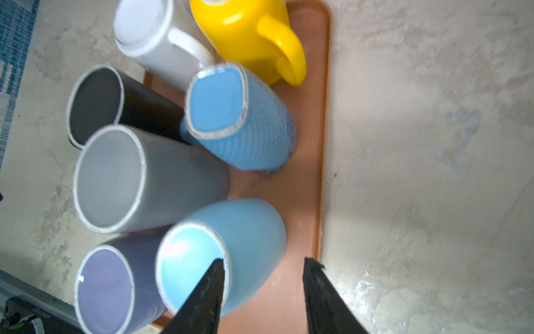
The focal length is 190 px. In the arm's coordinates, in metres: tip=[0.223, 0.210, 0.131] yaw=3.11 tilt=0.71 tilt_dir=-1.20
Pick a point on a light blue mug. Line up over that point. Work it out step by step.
Light blue mug: pixel (245, 225)
Spot straight below the gripper: (296, 233)
Error right in the picture ≈ -0.026 m
Error up in the picture ≈ 0.016 m
Picture right, in the arm's axes = (cos(yaw), sin(yaw)) = (cos(3.11), sin(3.11)) = (-1.000, 0.032)
Picture up, in the arm's axes = (-sin(yaw), cos(yaw)) = (-0.032, -1.000)
Move = error right · picture right + error up · picture up = -0.026 · (-1.000, 0.032) + 0.016 · (-0.032, -1.000) = (0.025, -0.017) m
Goal = tip + move = (0.223, 0.210) + (0.025, -0.017) = (0.248, 0.193) m
Distance to move = √(0.025² + (-0.017)²) = 0.030 m
Lined up to begin with (within 0.02 m)? 0.030 ≥ 0.02, so no
